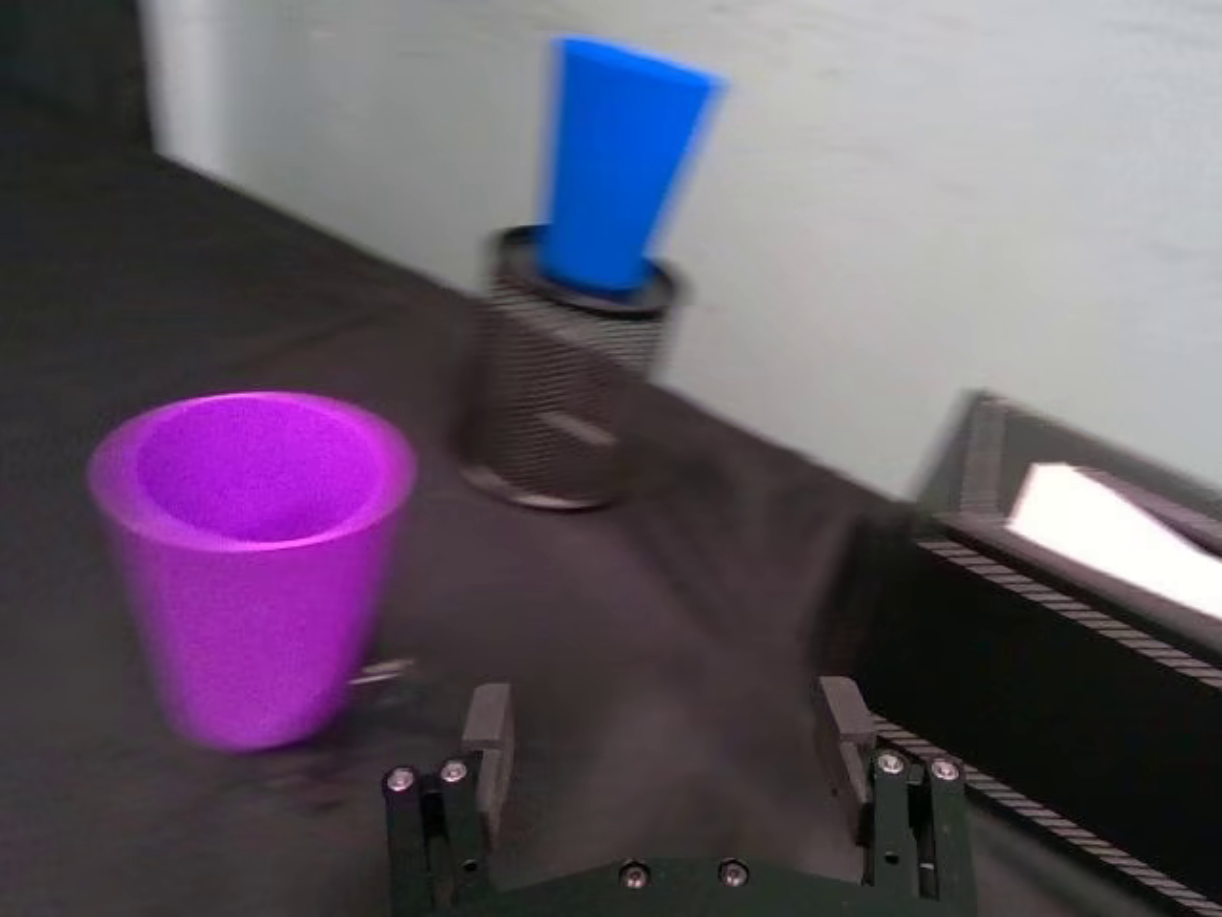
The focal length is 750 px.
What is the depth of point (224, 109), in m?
0.908
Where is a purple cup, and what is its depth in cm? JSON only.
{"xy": [252, 505], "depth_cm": 21.5}
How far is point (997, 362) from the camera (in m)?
0.632
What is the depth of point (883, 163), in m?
0.613
